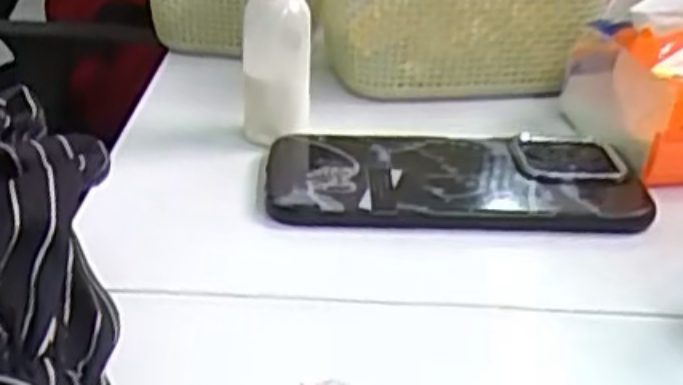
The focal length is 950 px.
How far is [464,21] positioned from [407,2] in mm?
38

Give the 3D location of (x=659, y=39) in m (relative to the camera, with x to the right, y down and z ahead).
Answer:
(0.150, -0.072, 0.457)

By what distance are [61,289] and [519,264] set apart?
223 millimetres

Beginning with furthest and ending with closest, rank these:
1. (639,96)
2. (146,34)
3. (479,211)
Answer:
(146,34)
(639,96)
(479,211)

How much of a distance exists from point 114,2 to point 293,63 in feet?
2.453

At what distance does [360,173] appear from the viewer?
430 mm

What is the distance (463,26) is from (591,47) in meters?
0.068

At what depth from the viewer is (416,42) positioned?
1.676 feet

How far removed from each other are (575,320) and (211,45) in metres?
0.317

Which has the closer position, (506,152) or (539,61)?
(506,152)

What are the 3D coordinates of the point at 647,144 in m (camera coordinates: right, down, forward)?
(0.143, -0.023, 0.455)

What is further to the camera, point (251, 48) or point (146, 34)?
point (146, 34)

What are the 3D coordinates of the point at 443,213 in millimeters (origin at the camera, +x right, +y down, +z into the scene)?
(44, 9, 412)

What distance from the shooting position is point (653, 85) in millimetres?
450

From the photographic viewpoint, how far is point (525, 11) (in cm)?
52.3

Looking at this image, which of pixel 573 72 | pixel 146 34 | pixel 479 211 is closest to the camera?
pixel 479 211

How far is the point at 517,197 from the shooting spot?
42.5cm

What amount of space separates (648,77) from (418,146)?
11.1cm

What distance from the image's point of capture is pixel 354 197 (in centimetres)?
41.3

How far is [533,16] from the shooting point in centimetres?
52.8

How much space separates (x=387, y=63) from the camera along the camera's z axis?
52.8 cm

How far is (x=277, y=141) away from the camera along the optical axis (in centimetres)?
47.8

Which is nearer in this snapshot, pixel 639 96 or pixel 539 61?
pixel 639 96
